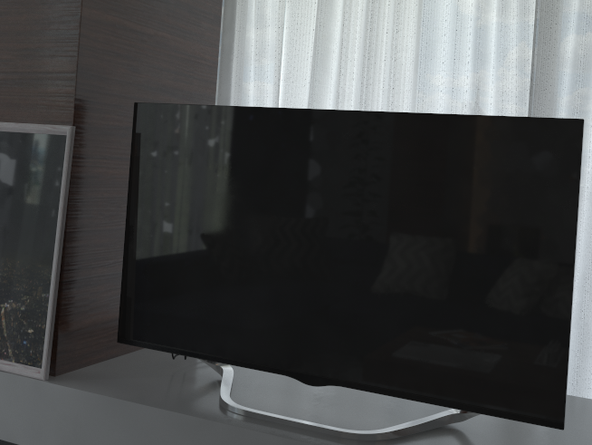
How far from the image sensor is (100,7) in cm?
226

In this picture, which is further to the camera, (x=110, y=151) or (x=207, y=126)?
(x=110, y=151)

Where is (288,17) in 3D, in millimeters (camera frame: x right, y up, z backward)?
(-34, 928, -3570)

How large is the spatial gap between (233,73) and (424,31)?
905mm

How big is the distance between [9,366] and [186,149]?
30.9 inches

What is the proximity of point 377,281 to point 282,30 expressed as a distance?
73.7 inches

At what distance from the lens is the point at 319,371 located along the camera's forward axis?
210 centimetres

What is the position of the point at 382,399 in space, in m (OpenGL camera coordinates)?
(0.24, -0.49, -2.30)

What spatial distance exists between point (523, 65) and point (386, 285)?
1542mm

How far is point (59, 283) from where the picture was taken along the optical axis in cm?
225

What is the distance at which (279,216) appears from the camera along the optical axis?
213 centimetres

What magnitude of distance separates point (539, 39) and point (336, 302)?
163cm

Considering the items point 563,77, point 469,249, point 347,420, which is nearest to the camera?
point 469,249

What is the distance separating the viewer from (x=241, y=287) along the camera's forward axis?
2.18 metres

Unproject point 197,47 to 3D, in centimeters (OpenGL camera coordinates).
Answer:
(-35, 62, -277)

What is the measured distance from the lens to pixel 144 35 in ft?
8.11

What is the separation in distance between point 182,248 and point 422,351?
72cm

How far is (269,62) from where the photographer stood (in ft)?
11.9

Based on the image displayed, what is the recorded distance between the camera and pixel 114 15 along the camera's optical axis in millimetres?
2323

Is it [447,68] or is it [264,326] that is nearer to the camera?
[264,326]

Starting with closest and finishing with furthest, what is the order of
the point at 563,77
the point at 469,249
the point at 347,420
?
the point at 469,249
the point at 347,420
the point at 563,77

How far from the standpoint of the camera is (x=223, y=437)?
6.52ft

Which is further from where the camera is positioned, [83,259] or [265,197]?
[83,259]
